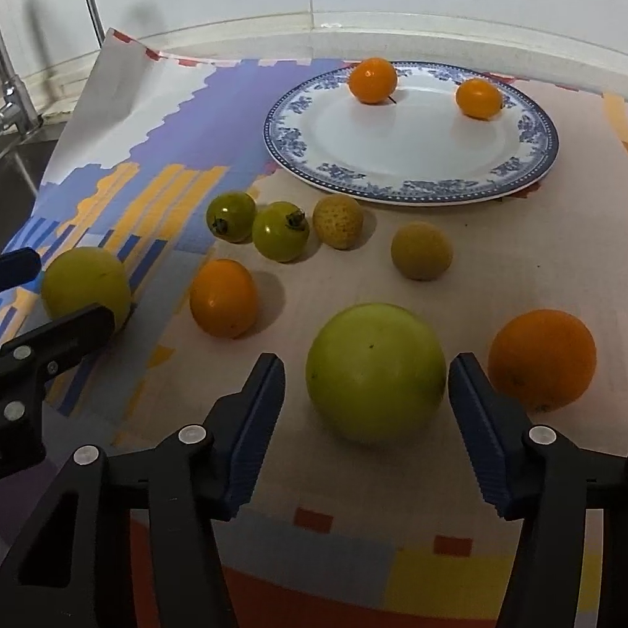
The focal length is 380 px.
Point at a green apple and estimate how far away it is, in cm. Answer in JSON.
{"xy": [376, 367], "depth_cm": 10.6}
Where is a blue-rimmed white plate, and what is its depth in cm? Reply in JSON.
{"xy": [417, 152], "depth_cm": 24.9}
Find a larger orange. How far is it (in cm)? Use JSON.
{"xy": [544, 356], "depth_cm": 11.3}
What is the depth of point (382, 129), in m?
0.270
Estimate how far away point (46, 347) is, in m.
0.096
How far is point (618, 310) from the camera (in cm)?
16.2
